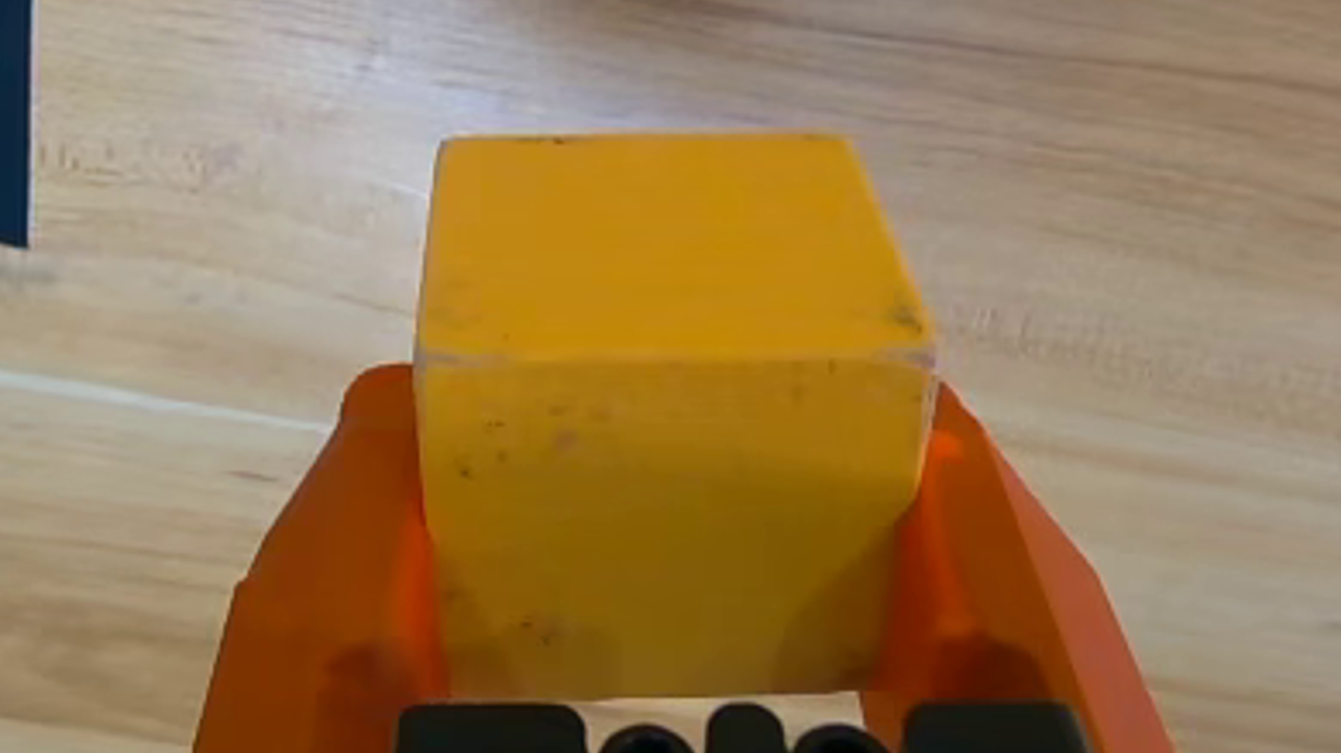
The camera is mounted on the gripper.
> How broad is the yellow cube near <661, 407>?
4.2 cm.
